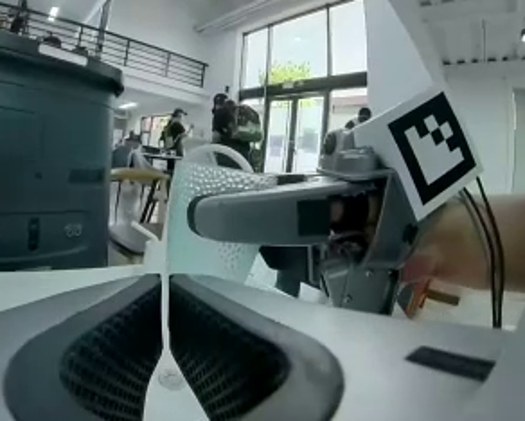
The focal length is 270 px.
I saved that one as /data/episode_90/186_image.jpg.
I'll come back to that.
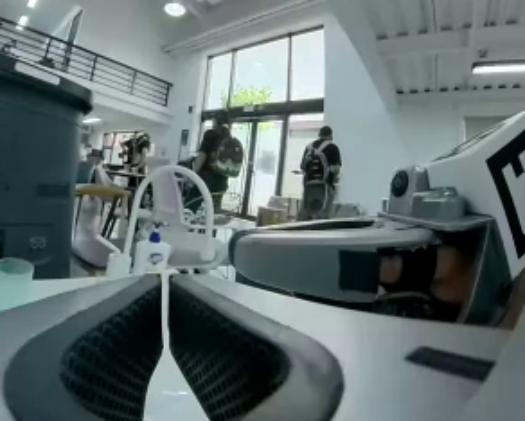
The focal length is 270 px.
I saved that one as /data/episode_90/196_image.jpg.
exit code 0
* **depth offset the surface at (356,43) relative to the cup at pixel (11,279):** 2.44 m.
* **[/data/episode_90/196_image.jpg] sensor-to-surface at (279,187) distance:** 6.28 m.
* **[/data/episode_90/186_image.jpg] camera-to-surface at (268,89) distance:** 6.61 m.
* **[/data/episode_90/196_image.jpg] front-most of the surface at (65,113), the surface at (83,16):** The surface at (65,113).
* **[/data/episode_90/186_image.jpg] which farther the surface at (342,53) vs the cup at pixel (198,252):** The surface at (342,53).
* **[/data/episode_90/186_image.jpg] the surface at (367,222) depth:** 0.18 m.
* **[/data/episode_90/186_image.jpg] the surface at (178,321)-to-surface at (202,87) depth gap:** 7.13 m.
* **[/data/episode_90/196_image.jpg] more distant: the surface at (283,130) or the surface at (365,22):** The surface at (283,130).
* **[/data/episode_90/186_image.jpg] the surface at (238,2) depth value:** 5.60 m.
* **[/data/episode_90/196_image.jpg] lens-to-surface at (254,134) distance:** 6.52 m.
